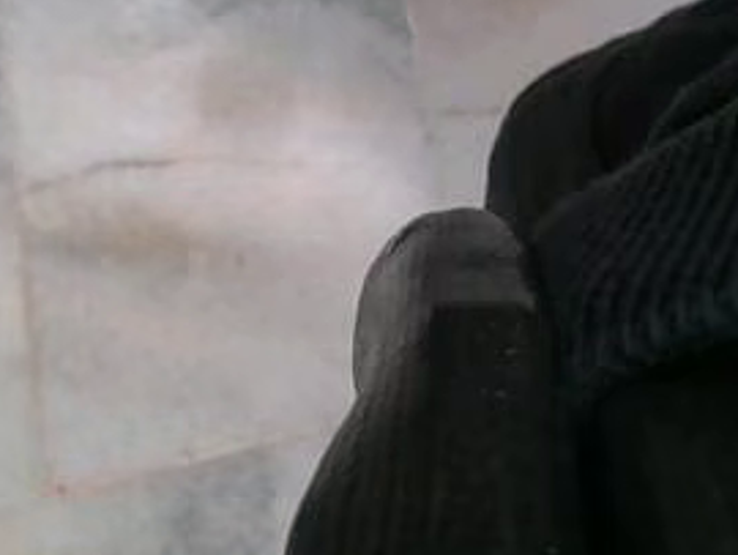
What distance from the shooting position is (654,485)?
0.192 feet

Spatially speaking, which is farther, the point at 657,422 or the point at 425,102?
the point at 425,102

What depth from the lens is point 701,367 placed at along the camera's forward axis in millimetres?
64

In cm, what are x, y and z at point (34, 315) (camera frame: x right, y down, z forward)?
(-20.9, 2.3, 71.8)

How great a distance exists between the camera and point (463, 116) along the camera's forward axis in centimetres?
75.2

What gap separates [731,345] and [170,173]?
696 millimetres

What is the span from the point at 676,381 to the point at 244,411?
65.8 cm

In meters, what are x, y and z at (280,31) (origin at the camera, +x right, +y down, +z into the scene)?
(-0.061, -0.172, 0.764)

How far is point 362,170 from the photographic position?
2.436 ft

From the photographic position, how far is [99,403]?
2.324 ft

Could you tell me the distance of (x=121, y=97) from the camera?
0.75m

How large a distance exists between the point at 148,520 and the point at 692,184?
2.186 feet

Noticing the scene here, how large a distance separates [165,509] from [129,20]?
32.8 cm

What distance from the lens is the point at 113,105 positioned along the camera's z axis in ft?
2.46

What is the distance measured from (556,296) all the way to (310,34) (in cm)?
71.6

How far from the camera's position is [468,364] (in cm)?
6.3

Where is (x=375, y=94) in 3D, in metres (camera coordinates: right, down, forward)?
(0.006, -0.127, 0.755)

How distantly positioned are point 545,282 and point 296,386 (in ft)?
2.12

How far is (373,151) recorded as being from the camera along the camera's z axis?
0.75m

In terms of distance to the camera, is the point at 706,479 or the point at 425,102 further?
the point at 425,102
